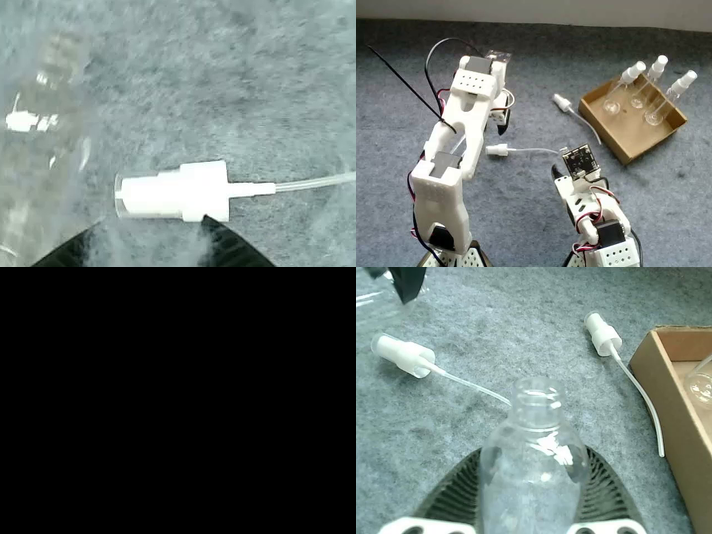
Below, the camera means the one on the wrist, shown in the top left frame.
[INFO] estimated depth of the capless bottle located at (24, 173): 17.5 cm
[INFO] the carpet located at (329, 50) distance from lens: 16.0 cm
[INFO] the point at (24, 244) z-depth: 19.0 cm
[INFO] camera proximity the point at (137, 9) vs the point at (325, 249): the point at (137, 9)
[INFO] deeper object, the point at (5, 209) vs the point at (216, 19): the point at (5, 209)
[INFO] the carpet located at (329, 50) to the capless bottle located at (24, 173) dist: 12.1 cm
